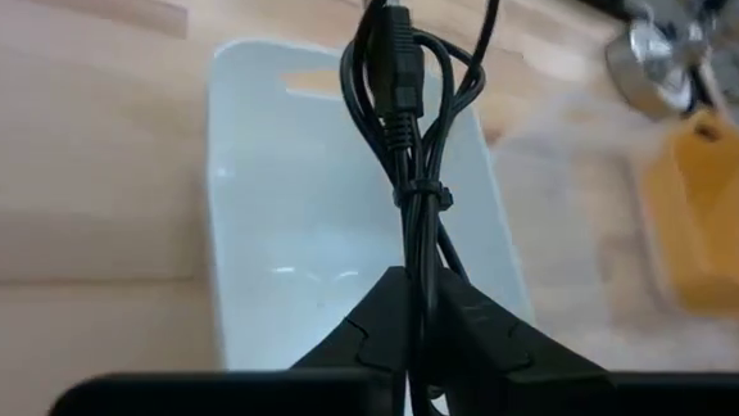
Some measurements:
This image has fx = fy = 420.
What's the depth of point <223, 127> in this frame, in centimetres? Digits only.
22.8
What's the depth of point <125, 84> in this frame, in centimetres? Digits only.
21.4
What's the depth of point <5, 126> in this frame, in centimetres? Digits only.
18.5
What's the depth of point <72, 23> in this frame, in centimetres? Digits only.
21.1
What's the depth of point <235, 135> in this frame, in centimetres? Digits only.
23.2
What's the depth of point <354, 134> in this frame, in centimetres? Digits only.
27.4
